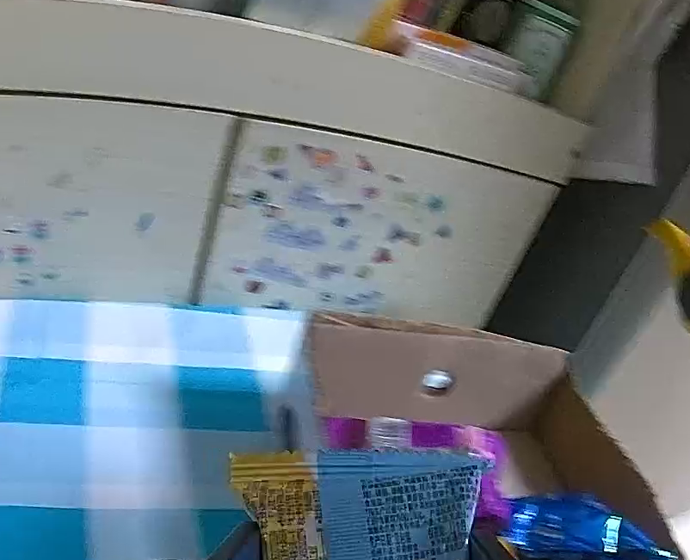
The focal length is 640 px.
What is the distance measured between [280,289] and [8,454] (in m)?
0.233

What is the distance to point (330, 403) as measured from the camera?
367 mm

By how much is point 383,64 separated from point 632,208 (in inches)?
10.56

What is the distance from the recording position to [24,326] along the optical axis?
37.6 centimetres

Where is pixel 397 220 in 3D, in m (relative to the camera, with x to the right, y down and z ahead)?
(0.038, -0.044, 0.469)

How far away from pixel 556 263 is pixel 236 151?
336mm

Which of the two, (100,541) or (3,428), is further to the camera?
(3,428)

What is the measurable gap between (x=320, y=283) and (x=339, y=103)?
0.467 feet

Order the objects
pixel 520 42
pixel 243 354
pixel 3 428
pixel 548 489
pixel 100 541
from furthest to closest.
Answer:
1. pixel 520 42
2. pixel 243 354
3. pixel 548 489
4. pixel 3 428
5. pixel 100 541

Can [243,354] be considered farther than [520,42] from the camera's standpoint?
No

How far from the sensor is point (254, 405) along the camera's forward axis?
385mm

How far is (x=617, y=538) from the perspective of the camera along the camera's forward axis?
28.1 cm

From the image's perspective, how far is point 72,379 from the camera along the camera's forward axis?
0.353 m

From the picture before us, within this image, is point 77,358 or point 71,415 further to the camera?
point 77,358

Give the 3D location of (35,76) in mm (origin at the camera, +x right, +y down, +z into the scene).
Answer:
(-172, -121, 320)

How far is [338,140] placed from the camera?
415 millimetres

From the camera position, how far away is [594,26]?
1.498ft

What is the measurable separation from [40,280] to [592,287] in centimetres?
45.4

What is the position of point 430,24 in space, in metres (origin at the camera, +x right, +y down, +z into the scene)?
(0.063, -0.199, 0.465)

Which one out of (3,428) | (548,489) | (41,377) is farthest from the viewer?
(548,489)

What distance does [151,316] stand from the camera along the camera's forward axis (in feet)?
1.392

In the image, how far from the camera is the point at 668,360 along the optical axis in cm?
52.5

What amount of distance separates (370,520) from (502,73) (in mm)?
385
